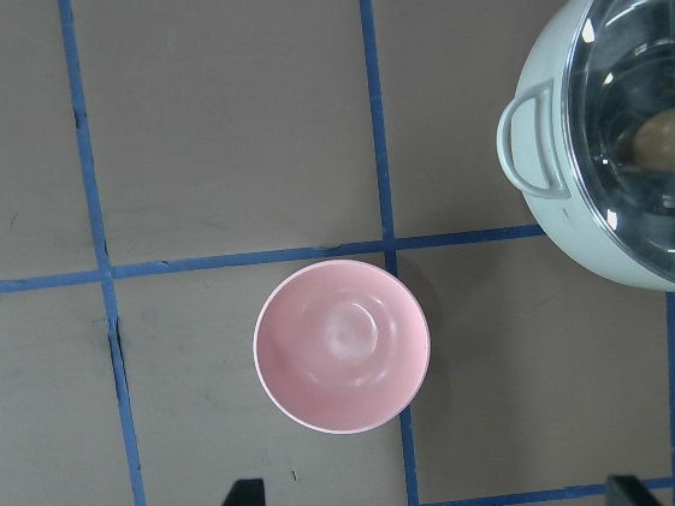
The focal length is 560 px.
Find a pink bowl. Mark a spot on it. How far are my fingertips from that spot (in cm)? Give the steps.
Where the fingertips would meet: pixel (431, 490), depth ≈ 16.0 cm
Pink bowl: pixel (341, 333), depth ≈ 46.6 cm
Forward = object depth - fingertip depth = 46.6 - 16.0 = 30.6 cm
Right of the fingertips ≈ -5.3 cm
Down from the fingertips ≈ -2.0 cm
Straight-line distance = √(forward² + right² + down²) = √(30.6² + (-5.3)² + (-2.0)²) = 31.1 cm
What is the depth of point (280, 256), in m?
0.467
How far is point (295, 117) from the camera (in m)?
0.455
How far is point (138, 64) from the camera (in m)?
0.447
